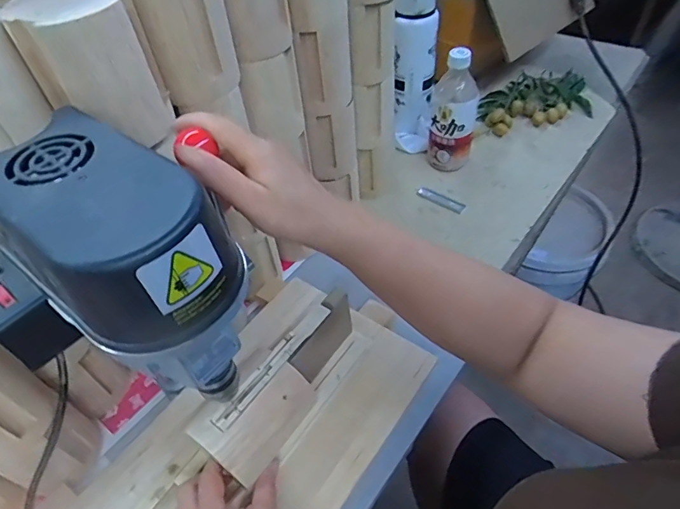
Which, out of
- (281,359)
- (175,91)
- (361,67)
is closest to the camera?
(175,91)

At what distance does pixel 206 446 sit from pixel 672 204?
1.84 m

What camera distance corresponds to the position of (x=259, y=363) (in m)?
0.43

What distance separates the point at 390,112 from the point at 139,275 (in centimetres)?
50.5

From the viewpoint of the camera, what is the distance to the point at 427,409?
1.643 ft

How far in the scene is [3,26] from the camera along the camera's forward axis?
29.0 cm

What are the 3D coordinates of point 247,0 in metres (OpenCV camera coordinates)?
(-0.080, -0.220, 0.398)

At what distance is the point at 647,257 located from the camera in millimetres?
1473

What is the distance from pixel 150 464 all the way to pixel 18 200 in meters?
0.32

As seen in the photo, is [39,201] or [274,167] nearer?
[39,201]

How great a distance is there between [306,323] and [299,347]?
0.02 meters

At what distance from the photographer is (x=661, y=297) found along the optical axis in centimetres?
146.4

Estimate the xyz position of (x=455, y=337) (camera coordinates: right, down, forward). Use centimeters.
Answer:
(8.9, 6.4, 35.4)

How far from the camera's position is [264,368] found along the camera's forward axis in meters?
0.42

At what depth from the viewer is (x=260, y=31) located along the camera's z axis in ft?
1.38

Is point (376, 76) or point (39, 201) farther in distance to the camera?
point (376, 76)

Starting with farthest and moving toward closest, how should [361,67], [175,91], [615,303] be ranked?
[615,303]
[361,67]
[175,91]

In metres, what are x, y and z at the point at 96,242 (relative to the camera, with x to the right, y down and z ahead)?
(-0.109, -0.005, 0.207)

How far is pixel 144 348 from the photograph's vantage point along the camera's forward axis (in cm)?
23.8

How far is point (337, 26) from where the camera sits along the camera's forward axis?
0.49 meters

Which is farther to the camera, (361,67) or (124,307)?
(361,67)

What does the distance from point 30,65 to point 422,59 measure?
56.2 cm

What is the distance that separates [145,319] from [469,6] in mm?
771
